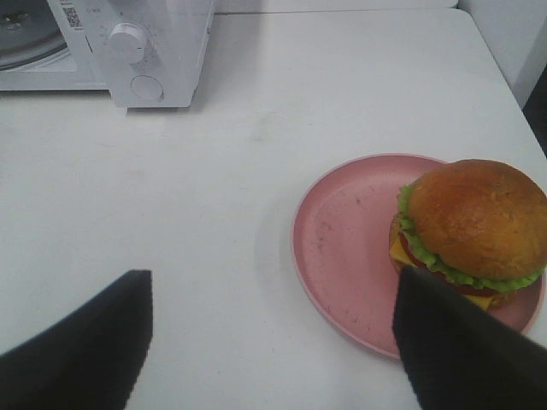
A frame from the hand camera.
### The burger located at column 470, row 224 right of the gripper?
Yes

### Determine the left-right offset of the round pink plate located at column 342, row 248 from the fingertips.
0.069 m to the right

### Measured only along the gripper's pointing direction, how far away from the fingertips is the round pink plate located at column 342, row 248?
0.250 m

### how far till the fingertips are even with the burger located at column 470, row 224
0.167 m

